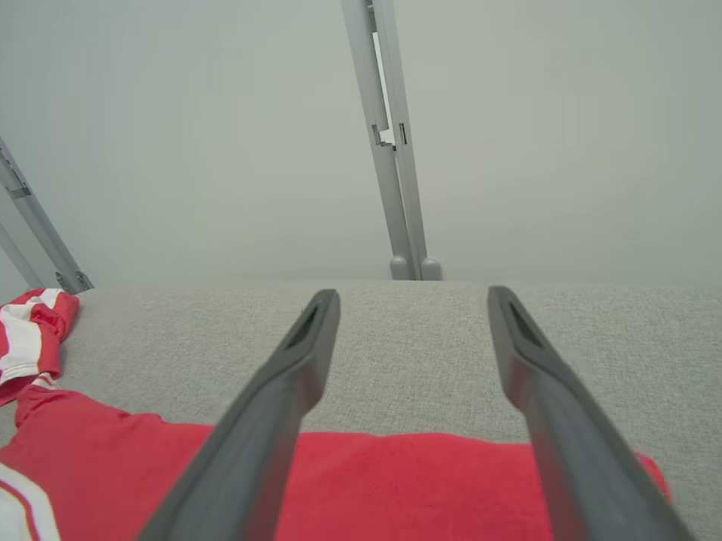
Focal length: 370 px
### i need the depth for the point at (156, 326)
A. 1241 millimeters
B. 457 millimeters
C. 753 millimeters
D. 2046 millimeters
B.

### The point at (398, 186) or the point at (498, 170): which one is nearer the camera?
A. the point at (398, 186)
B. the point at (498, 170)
B.

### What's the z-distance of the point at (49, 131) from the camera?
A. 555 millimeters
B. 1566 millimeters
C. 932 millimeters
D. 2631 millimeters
C.

